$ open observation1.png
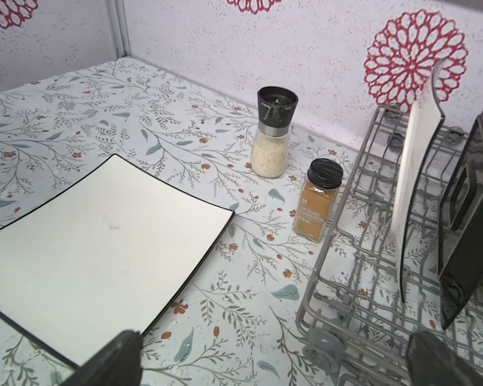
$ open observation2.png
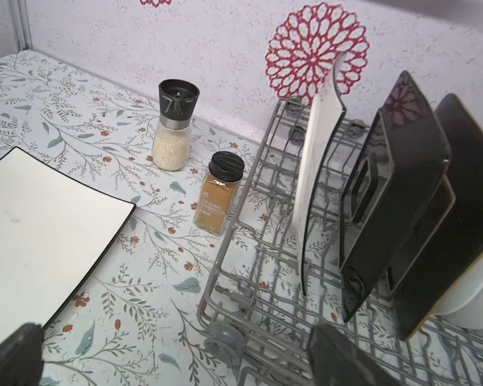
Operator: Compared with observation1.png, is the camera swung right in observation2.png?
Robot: yes
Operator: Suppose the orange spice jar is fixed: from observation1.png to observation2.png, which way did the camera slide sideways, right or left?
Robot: right
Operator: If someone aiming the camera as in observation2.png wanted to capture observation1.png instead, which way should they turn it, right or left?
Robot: left
